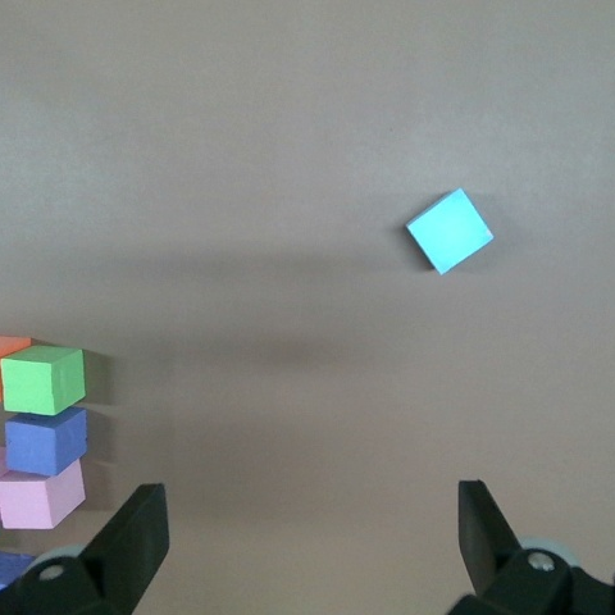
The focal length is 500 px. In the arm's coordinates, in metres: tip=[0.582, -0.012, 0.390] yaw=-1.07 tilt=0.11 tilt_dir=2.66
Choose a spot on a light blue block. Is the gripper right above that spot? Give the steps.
Light blue block: at (450, 231)
Going straight down, the gripper lands at: (365, 300)
Gap right in the picture ≈ 0.083 m
Gap up in the picture ≈ 0.077 m
Picture right, in the arm's axes = (cos(yaw), sin(yaw)) = (cos(-1.07), sin(-1.07)) = (0.480, -0.877)
Picture up, in the arm's axes = (-sin(yaw), cos(yaw)) = (0.877, 0.480)
Move = gap right · picture right + gap up · picture up = 0.083 · (0.480, -0.877) + 0.077 · (0.877, 0.480) = (0.107, -0.036) m
Goal = tip + move = (0.582, -0.012) + (0.107, -0.036) = (0.689, -0.048) m
Distance to move = √(0.107² + (-0.036)²) = 0.113 m
Lined up (within 0.02 m)? 0.113 ≥ 0.02, so no
